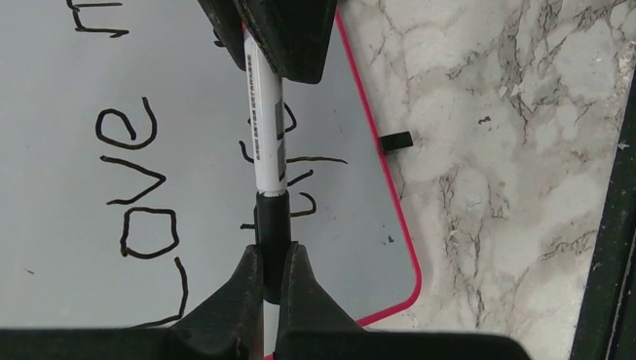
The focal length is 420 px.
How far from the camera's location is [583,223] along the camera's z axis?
31.9cm

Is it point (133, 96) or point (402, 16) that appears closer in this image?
point (133, 96)

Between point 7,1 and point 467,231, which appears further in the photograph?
point 467,231

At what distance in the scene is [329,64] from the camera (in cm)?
35.2

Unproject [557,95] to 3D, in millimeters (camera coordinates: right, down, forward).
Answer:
(182, -64, 331)

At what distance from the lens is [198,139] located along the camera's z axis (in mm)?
276

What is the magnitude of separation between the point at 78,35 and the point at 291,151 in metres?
0.155

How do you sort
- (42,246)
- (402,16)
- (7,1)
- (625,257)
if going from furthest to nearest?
(402,16) > (625,257) > (7,1) > (42,246)

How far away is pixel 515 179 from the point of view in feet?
1.106

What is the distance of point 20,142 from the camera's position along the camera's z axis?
0.223 metres

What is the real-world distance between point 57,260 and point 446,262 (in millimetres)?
281

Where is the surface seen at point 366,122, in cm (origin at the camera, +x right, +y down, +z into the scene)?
(4.0, -4.7, 35.3)

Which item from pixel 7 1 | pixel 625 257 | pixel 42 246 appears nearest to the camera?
pixel 42 246

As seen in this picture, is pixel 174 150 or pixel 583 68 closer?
pixel 174 150

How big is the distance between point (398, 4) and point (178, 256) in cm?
28.5

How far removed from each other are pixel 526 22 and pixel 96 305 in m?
0.363

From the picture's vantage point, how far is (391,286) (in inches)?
12.48

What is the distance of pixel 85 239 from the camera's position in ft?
0.738

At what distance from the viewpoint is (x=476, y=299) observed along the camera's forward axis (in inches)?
13.40

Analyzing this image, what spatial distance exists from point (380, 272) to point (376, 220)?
0.040 m

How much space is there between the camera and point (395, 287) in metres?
0.319

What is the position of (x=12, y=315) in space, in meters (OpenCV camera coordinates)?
(-0.153, 0.067, 0.198)

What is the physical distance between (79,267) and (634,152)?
0.372 m
